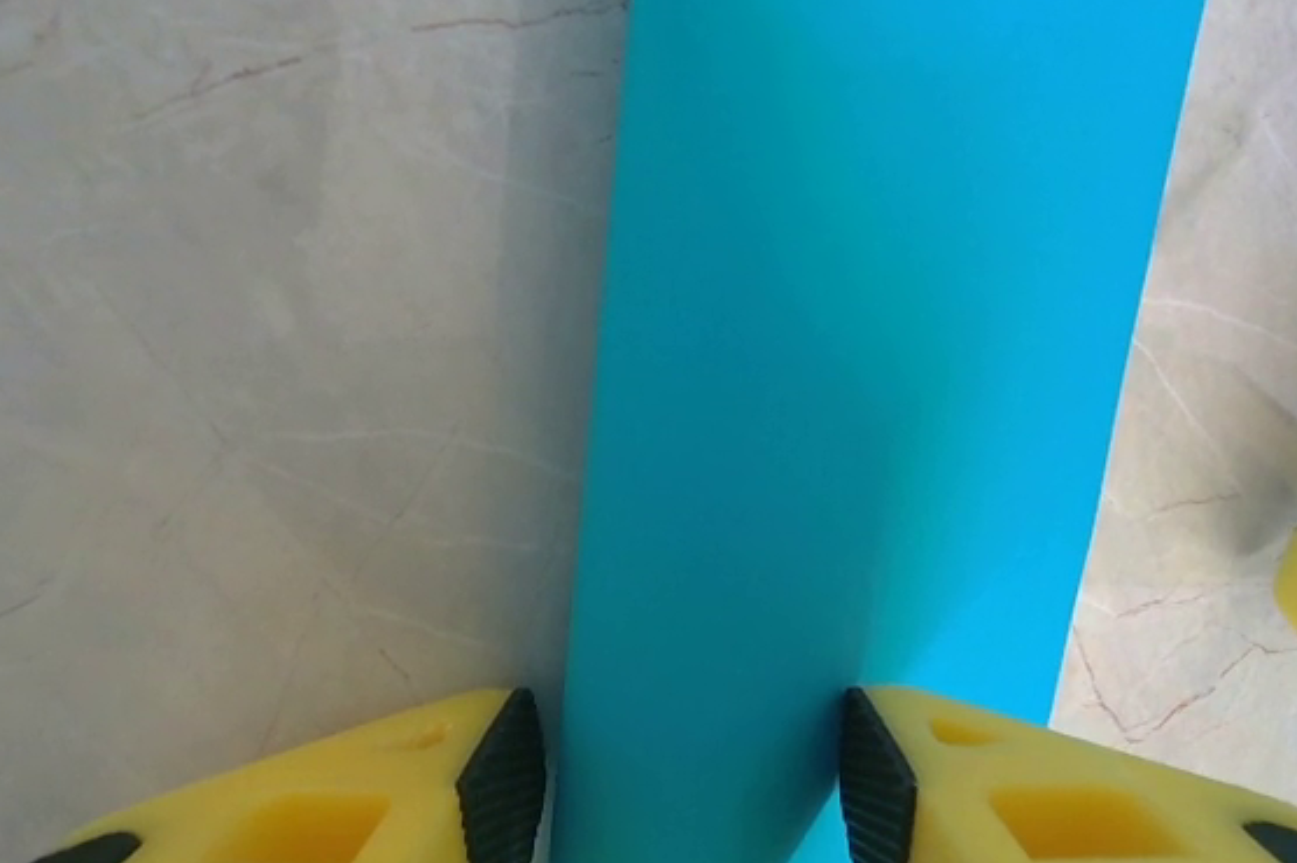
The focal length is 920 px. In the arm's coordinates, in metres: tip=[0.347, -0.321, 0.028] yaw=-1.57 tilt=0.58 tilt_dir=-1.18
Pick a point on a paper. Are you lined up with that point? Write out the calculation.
Paper: at (901, 290)
Going straight down, the gripper lands at: (684, 732)
Gap right in the image ~ 0.025 m
Gap up in the image ~ 0.043 m
Image right, in the arm's axes = (cos(yaw), sin(yaw)) = (cos(-1.57), sin(-1.57)) = (0.001, -1.000)
Image up, in the arm's axes = (-sin(yaw), cos(yaw)) = (1.000, 0.001)
Move = gap right * image right + gap up * image up = 0.025 * (0.001, -1.000) + 0.043 * (1.000, 0.001) = (0.043, -0.025) m
New position = tip + move = (0.347, -0.321) + (0.043, -0.025) = (0.390, -0.346) m
Distance to move = sqrt(0.043**2 + (-0.025)**2) = 0.050 m
Lined up (within 0.02 m)? 0.050 >= 0.02, so no
